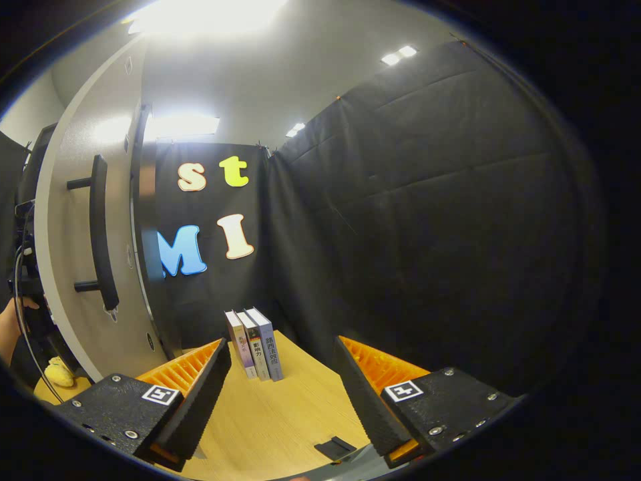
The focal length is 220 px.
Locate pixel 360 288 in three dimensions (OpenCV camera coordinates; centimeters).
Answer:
(17.5, 22.8, 88.0)

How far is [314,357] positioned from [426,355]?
635 millimetres

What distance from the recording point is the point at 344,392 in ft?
1.506

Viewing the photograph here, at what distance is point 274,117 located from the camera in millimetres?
2511

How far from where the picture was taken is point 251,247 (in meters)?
1.173

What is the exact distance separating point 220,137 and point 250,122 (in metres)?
0.555

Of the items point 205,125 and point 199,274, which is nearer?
point 199,274

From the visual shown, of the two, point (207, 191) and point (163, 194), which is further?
point (207, 191)

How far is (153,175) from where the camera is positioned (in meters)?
0.542

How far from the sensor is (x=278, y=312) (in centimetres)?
117.5

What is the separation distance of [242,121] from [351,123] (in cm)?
242.3

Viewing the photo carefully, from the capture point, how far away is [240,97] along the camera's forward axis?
1.899m

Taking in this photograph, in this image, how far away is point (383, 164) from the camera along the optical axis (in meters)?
0.715

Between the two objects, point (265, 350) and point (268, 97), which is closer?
point (265, 350)

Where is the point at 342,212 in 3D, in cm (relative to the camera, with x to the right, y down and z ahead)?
(9.8, -14.0, 92.3)

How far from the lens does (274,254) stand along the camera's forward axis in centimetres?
120.8

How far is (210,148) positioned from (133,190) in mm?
1093
